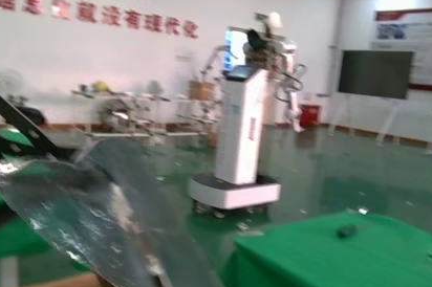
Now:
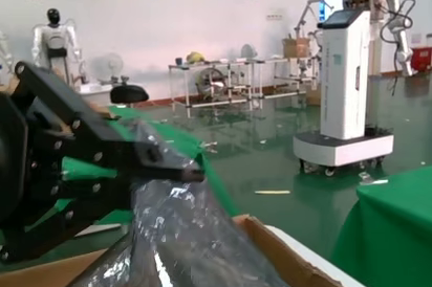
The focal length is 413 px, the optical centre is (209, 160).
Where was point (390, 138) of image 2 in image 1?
[277, 187]
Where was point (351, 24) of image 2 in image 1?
[250, 80]
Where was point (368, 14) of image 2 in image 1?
[265, 72]
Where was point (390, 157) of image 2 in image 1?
[276, 204]
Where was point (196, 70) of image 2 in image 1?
[100, 99]
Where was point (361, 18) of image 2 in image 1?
[259, 75]
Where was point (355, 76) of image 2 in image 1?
[250, 127]
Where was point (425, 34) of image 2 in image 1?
[315, 93]
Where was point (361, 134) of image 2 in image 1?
[251, 180]
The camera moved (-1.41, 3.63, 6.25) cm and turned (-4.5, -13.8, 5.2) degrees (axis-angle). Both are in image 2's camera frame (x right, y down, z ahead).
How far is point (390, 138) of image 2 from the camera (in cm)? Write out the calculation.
Same point in image 1: (277, 187)
Lens distortion: small
Corrected for the turn = (277, 187) rotated by (4.5, 13.8, -5.2) degrees = (386, 144)
Shift in y = 144 − 138 = 6 px, too small to triangulate
Depth ≈ 312.4 cm
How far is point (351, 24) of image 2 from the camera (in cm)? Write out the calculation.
Same point in image 1: (250, 80)
Lens distortion: small
Corrected for the turn = (250, 80) rotated by (4.5, 13.8, -5.2) degrees = (347, 32)
Shift in y = 32 − 24 = 8 px, too small to triangulate
Depth ≈ 283.6 cm
